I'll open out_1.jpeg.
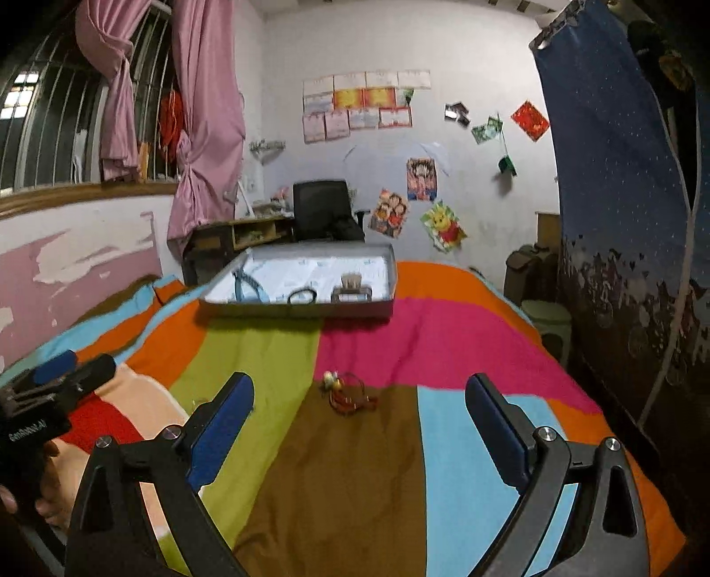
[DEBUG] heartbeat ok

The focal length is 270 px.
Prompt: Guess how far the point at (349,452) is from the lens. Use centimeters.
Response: 24.7

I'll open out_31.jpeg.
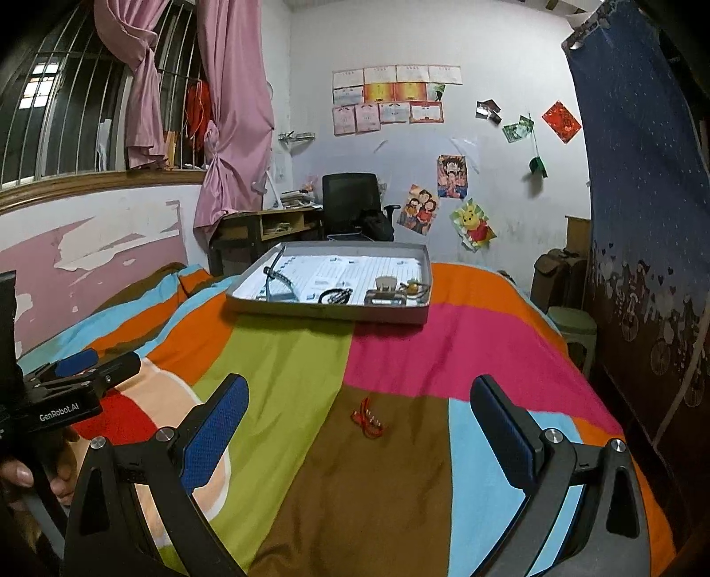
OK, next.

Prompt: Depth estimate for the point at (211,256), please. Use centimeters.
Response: 138.3

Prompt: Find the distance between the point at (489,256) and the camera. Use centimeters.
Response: 211.9

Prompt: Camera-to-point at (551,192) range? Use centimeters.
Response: 178.2

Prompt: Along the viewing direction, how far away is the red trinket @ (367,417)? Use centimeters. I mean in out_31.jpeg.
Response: 30.2

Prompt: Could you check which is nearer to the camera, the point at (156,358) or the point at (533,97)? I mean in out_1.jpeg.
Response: point at (156,358)

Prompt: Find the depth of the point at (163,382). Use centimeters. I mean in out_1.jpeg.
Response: 32.9

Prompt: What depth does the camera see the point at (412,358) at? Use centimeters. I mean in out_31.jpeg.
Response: 36.3

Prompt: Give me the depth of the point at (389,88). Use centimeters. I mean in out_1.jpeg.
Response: 185.5

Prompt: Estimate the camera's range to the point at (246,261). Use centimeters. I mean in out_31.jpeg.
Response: 140.6

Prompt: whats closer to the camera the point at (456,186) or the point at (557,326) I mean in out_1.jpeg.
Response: point at (557,326)

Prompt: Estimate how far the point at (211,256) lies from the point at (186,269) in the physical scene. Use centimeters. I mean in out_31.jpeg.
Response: 30.5

